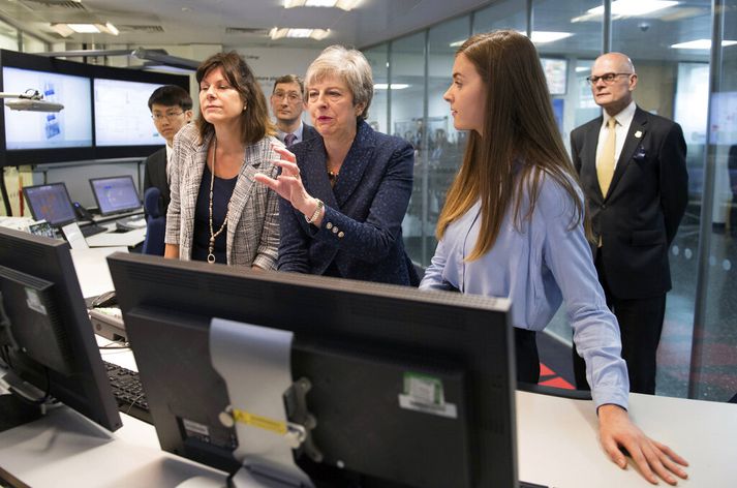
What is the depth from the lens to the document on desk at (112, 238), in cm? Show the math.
Edge pixels: (86, 241), (144, 236)
Real size parallel to the image plane: about 38.9 cm
Size in the image = sqrt((144 - 86)^2 + (241 - 236)^2) = 58 px
Focal length: about 610 px
Depth = focal length * real size / size in the image = 610 * 38.9 / 58 = 409.1 cm
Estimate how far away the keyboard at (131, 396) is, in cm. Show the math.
Edge pixels: (104, 361), (151, 424)
Real size parallel to the image plane: about 18.7 cm
Size in the image = sqrt((151 - 104)^2 + (424 - 361)^2) = 79 px
Depth = focal length * real size / size in the image = 610 * 18.7 / 79 = 144.4 cm
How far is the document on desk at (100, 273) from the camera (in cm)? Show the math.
Edge pixels: (70, 252), (128, 252)
Real size parallel to the image plane: about 28.0 cm
Size in the image = 128 - 70 = 58 px
Depth = focal length * real size / size in the image = 610 * 28.0 / 58 = 294.5 cm
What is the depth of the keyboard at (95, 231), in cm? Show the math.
Edge pixels: (82, 233), (106, 228)
Real size parallel to the image plane: about 17.9 cm
Size in the image = sqrt((106 - 82)^2 + (233 - 228)^2) = 25 px
Depth = focal length * real size / size in the image = 610 * 17.9 / 25 = 436.8 cm
